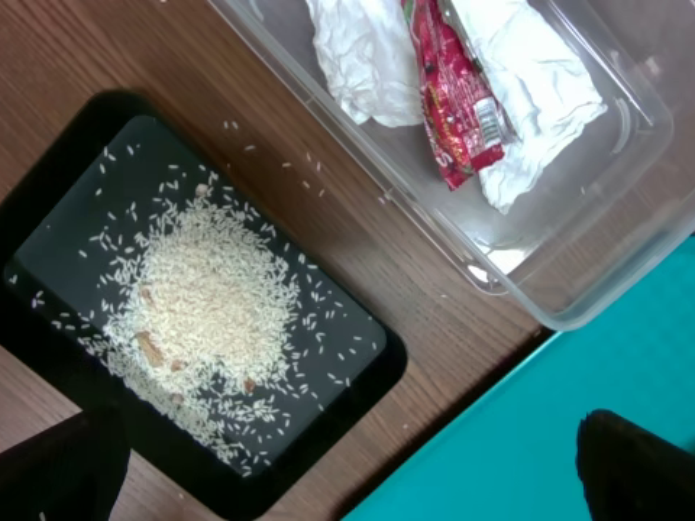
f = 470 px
The teal tray at (659, 362) lies at roughly 38 cm from the camera.
The distance between the lens and the red wrapper at (456, 102) is 31 cm.
The camera is separated from point (527, 320) by 37 cm.
Measured from the camera, the crumpled white napkin at (535, 87) is 31 cm away.
